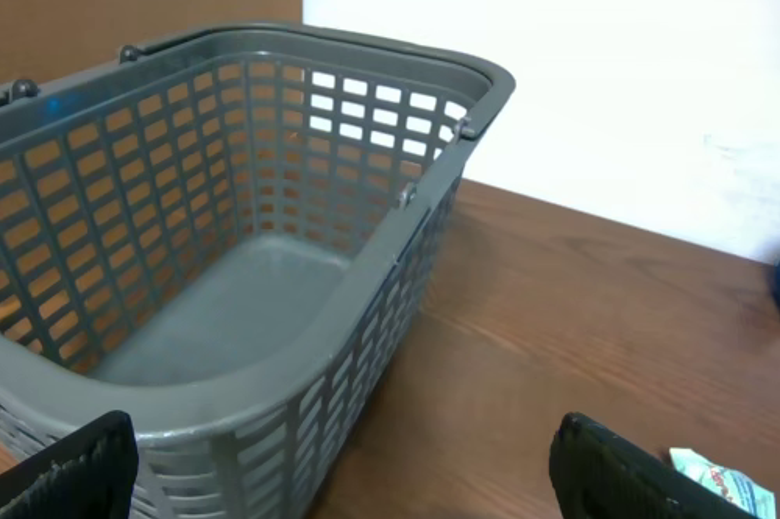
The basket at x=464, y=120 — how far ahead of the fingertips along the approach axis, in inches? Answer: 10.5 in.
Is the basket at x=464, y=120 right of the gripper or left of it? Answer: Right.
